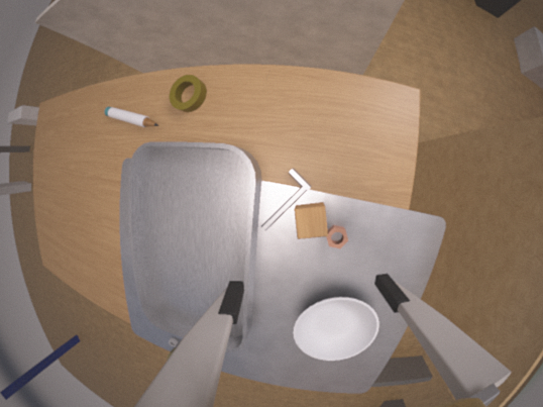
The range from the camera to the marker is 11.2 inches.
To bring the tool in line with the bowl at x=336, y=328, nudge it right.
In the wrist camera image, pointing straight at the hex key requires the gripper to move up.
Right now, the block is 4.6 inches from the gripper tips.
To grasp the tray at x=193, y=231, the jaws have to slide left.
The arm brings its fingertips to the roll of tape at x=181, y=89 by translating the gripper 6.4 inches left, 7.2 inches up and 7.2 inches forward.
